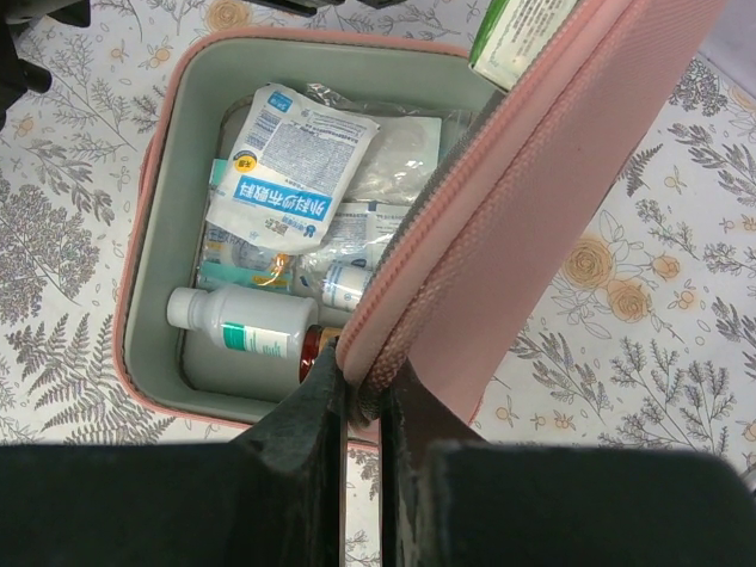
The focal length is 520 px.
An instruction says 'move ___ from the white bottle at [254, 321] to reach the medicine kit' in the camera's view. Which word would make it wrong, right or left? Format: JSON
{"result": "left"}

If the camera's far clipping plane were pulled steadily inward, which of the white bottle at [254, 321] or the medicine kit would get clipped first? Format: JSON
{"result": "the white bottle"}

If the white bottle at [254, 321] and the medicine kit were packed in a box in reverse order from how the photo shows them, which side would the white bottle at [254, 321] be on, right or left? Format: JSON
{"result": "right"}

